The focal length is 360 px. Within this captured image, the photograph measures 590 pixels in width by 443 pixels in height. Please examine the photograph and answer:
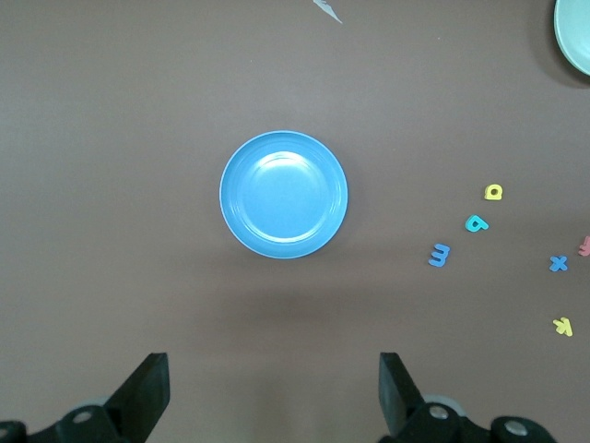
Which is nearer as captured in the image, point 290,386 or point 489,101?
point 489,101

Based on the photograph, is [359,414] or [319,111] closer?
[319,111]

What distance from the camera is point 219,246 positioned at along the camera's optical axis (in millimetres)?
589

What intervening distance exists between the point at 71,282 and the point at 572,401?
89.1cm

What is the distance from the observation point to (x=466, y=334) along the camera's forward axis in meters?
0.606

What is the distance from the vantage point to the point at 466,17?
1.734ft

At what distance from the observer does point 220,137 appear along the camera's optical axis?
1.845ft

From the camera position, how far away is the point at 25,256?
598 millimetres

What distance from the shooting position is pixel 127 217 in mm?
584

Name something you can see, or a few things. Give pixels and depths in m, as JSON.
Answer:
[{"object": "blue plate", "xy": [284, 194], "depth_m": 0.568}]

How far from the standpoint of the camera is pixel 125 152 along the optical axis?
1.864 feet

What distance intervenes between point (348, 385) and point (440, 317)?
19.8 cm

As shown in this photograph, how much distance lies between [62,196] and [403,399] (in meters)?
0.636

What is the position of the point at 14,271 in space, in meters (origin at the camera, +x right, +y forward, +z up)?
(-0.482, 0.602, -0.079)

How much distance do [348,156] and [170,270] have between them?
1.142ft

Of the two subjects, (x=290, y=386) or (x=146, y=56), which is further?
(x=290, y=386)

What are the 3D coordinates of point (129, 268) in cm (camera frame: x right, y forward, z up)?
(-28.3, 59.7, -7.1)

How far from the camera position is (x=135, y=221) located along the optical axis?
1.920ft
